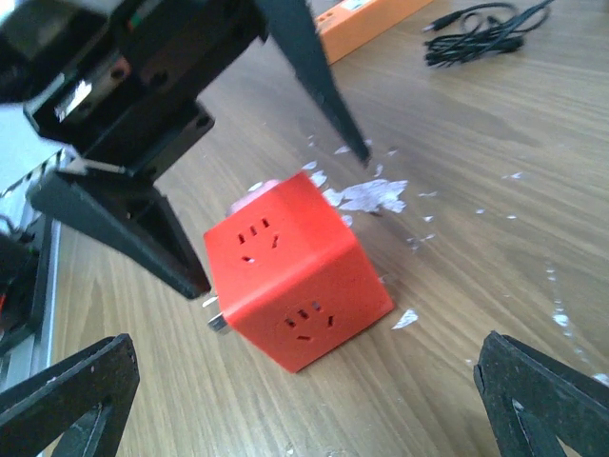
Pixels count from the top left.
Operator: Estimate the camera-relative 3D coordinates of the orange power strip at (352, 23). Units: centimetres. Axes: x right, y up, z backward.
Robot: (4.5, 20.0, -35.7)
